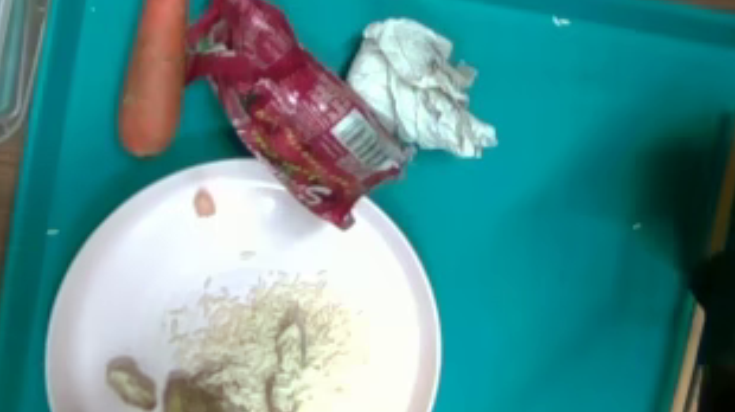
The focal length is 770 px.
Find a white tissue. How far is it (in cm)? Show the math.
Position in the image: (404, 76)
Opposite edges: (368, 27), (480, 153)
Apparent size = √((480 - 368)² + (153 - 27)²) = 169 px
Actual size ≈ 8.0 cm
Depth = focal length · actual size / apparent size = 770 · 8.0 / 169 = 36.4 cm
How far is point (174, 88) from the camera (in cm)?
36.0
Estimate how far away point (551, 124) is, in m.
0.41
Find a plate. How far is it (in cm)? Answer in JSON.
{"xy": [160, 254], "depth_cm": 37.5}
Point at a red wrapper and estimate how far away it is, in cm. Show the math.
Position in the image: (309, 129)
Opposite edges: (205, 15), (367, 191)
Apparent size = √((367 - 205)² + (191 - 15)²) = 239 px
Actual size ≈ 11.5 cm
Depth = focal length · actual size / apparent size = 770 · 11.5 / 239 = 37.1 cm
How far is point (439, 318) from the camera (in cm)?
39.5
